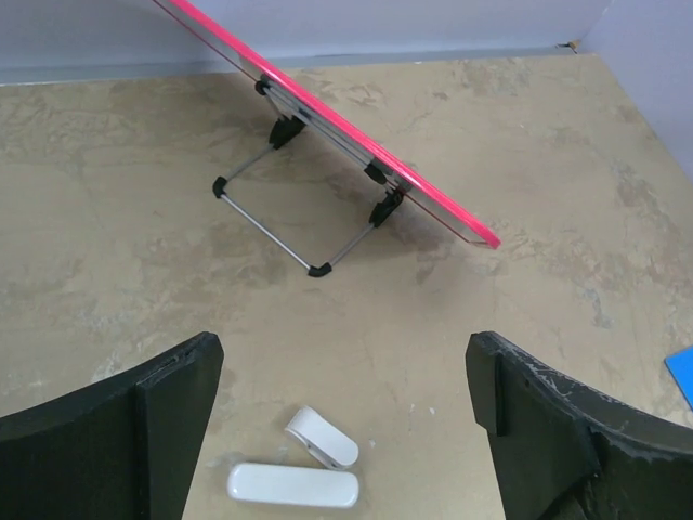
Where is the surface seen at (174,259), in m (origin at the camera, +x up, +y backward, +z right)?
(0.000, -0.469, -0.169)

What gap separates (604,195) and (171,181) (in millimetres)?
603

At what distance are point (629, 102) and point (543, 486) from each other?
92.6 cm

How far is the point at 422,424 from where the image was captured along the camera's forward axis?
0.45 meters

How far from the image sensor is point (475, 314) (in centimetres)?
52.7

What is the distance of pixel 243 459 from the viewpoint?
15.84 inches

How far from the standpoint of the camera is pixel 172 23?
55.1cm

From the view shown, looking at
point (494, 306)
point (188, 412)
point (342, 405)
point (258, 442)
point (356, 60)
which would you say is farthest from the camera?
point (356, 60)

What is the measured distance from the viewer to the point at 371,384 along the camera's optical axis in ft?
1.51

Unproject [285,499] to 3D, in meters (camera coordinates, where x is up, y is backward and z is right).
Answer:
(-0.186, -0.361, -0.047)

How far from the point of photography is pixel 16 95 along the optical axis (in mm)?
508

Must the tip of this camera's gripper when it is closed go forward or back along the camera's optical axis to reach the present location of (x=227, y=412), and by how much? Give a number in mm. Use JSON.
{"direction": "forward", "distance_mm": 268}

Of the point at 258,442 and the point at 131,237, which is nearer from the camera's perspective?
the point at 258,442

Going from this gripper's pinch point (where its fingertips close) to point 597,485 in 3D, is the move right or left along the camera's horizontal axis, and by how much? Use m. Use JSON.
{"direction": "right", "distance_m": 0.038}

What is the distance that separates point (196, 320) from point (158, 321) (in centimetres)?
3.3

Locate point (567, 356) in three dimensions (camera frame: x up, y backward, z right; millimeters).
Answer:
(-115, -532, 262)

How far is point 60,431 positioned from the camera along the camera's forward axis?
74 millimetres

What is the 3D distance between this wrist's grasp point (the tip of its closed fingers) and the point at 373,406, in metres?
0.33

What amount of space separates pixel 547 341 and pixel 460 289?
12.1 centimetres

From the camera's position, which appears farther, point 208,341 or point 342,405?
point 342,405

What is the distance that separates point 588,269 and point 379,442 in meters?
0.37

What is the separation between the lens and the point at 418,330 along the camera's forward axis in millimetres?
499

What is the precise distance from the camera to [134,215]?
479 millimetres

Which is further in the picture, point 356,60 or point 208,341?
point 356,60

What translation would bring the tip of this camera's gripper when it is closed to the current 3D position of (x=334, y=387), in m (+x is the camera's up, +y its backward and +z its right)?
(-0.097, -0.302, -0.013)

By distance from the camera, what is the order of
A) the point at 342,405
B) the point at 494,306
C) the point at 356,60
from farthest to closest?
1. the point at 356,60
2. the point at 494,306
3. the point at 342,405

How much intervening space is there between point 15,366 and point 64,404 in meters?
0.38
